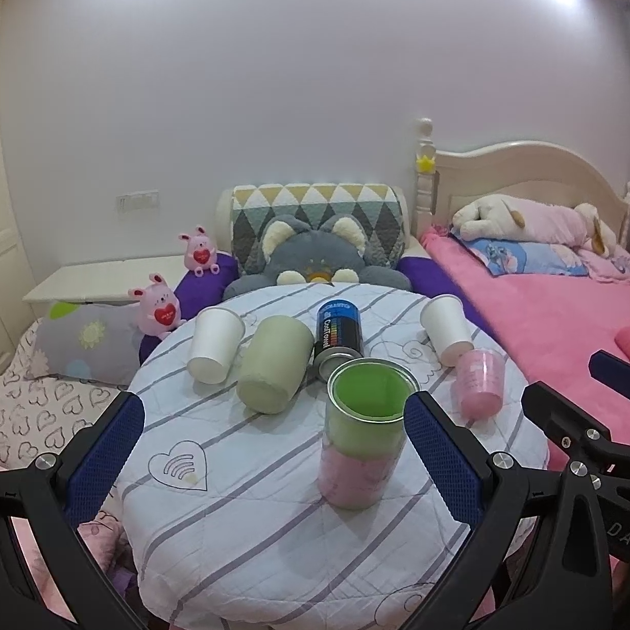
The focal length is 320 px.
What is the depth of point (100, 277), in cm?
135.0
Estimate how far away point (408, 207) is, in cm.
123.0
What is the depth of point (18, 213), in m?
1.385
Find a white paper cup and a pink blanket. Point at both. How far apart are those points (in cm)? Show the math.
White paper cup: at (220, 330), depth ≈ 39.9 cm
Pink blanket: at (540, 309), depth ≈ 68.8 cm
Gap across the image ≈ 87.5 cm
Depth gap = 68.8 - 39.9 = 28.9 cm
Distance = √(gap across the image² + depth gap²) = √(87.5² + 28.9²) = 92.1 cm
